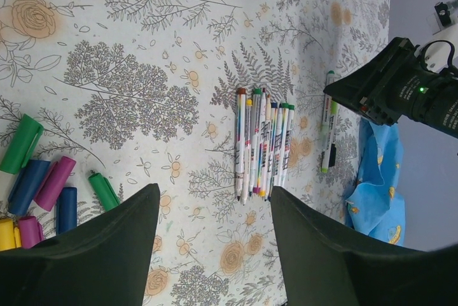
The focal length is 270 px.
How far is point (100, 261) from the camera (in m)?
0.074
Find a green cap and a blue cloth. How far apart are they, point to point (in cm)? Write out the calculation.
Green cap: pixel (29, 131), depth ≈ 19.0 cm
Blue cloth: pixel (375, 205), depth ≈ 52.6 cm
Offset in the image plane ≈ 44.9 cm
Depth offset = 52.6 - 19.0 = 33.6 cm
Distance = √(offset in the image plane² + depth offset²) = √(44.9² + 33.6²) = 56.1 cm
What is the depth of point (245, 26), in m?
0.331
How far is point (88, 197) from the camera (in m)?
0.227
